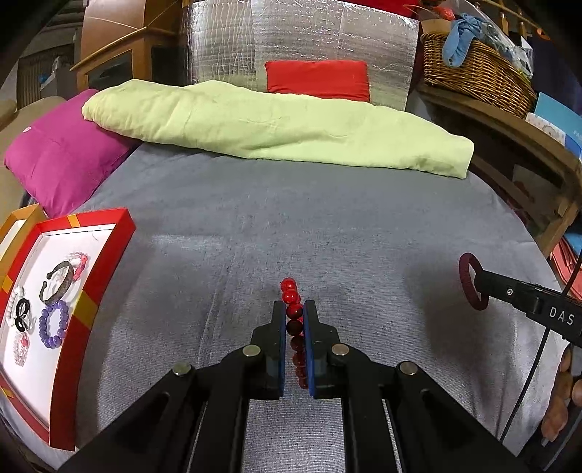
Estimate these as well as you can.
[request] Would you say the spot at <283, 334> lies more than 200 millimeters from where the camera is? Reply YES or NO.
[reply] NO
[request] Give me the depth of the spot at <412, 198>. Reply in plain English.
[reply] Around 301 millimeters.
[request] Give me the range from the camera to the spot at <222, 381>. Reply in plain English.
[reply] About 62 millimeters from the camera.
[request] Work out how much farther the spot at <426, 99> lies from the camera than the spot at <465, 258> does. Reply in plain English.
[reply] About 538 millimeters further away.
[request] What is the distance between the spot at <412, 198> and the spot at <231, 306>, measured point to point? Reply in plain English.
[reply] Close to 296 millimeters.
